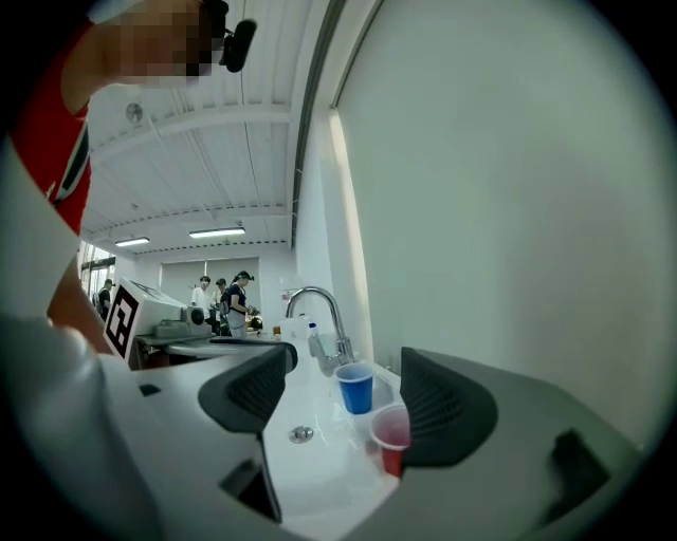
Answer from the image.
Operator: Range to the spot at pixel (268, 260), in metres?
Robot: roughly 3.82 metres
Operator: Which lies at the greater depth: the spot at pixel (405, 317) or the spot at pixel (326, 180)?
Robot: the spot at pixel (326, 180)
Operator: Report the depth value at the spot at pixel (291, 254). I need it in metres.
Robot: roughly 4.00 metres
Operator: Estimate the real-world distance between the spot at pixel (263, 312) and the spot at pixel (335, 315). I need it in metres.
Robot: roughly 3.80 metres
